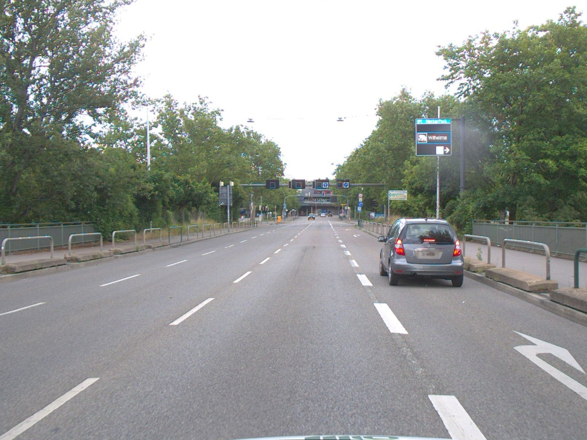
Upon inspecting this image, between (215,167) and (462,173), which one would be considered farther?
(215,167)

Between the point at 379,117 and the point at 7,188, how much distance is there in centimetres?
5552

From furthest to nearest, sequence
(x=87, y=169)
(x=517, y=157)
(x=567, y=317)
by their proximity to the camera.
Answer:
(x=87, y=169), (x=517, y=157), (x=567, y=317)

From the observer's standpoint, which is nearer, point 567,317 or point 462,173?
point 567,317

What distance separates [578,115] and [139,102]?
948 inches

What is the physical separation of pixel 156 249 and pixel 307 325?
74.5ft

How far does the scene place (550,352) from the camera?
7.00 m

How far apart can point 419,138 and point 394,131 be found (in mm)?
33501

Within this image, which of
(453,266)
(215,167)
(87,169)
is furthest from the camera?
(215,167)

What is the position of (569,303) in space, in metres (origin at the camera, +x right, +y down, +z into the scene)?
(4.70, 1.36, 9.89)

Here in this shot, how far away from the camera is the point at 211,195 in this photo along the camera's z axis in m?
61.4

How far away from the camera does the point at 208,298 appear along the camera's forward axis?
11595 mm

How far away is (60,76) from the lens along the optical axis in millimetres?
29230

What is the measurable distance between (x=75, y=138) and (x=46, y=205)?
159 inches

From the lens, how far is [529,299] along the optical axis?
456 inches

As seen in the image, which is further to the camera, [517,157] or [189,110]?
[189,110]

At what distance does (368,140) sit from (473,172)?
36420mm

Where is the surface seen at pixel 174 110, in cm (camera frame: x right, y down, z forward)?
(-1398, -1220, 7017)

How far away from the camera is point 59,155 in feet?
97.4

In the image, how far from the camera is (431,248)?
43.0 feet

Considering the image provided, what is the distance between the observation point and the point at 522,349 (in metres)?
7.16

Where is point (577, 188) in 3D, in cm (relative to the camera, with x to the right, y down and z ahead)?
(1606, -170, 3277)

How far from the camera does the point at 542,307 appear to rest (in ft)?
35.1
